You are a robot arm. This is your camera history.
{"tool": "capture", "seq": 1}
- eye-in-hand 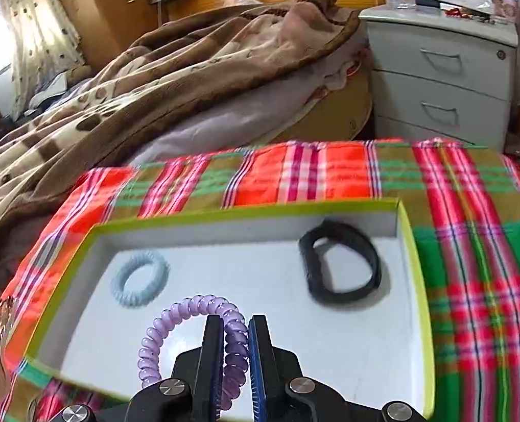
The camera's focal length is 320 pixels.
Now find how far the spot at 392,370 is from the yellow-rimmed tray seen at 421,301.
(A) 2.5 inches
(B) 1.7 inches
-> (B)
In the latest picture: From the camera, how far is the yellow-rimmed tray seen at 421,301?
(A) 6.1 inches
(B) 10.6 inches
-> (A)
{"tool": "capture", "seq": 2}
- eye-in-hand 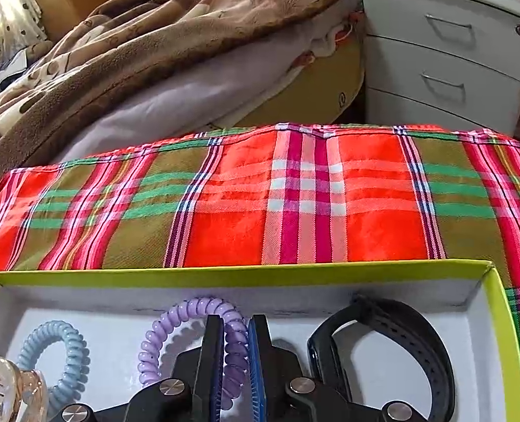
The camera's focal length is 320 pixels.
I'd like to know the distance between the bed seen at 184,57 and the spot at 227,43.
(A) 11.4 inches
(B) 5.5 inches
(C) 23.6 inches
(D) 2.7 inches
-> (D)
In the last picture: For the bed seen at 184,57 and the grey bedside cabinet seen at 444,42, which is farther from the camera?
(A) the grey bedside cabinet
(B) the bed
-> (A)
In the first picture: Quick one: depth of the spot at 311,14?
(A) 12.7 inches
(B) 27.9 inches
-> (B)
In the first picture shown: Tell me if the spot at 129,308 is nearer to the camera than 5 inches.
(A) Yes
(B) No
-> (B)
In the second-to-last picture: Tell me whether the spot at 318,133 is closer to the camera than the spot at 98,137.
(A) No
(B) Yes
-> (A)
